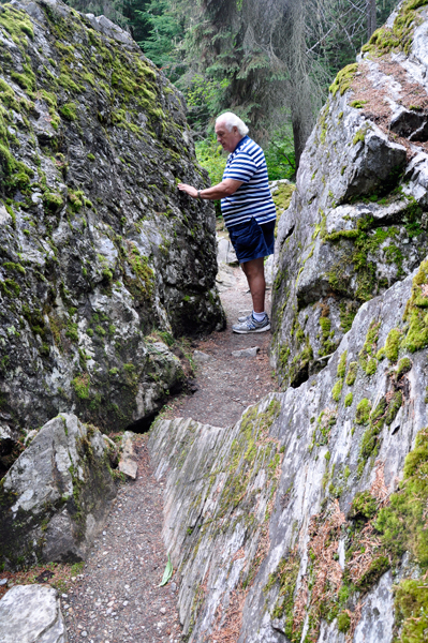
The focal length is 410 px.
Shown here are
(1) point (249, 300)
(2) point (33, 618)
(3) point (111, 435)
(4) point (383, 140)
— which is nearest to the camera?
(2) point (33, 618)

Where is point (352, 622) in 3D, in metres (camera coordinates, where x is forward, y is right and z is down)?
(1.42, 0.48, 1.05)

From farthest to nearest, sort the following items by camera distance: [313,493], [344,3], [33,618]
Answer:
[344,3], [33,618], [313,493]

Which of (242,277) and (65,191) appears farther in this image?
(242,277)

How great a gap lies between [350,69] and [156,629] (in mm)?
6272

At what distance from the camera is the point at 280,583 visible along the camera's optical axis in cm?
192

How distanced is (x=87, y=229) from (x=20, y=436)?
2733mm

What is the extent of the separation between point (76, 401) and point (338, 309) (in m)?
2.87

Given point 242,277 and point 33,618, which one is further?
point 242,277

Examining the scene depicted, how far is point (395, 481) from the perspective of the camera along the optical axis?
1.48m

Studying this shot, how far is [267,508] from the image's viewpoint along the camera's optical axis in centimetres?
237

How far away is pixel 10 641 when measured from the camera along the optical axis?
2432 millimetres

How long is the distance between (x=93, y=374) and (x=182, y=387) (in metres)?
1.52

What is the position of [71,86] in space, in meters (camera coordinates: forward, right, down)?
(5.84, -2.04, -3.37)

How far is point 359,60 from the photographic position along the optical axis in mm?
5613

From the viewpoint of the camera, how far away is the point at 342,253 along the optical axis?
3963mm

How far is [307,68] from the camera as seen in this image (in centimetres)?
1473

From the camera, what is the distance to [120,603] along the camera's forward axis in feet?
9.67

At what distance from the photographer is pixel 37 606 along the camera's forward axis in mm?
2703

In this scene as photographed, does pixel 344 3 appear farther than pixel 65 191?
Yes

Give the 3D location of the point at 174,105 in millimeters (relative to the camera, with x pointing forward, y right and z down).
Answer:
(8625, -840, -4576)

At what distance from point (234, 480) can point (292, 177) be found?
1886cm

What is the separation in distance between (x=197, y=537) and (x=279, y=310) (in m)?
3.67
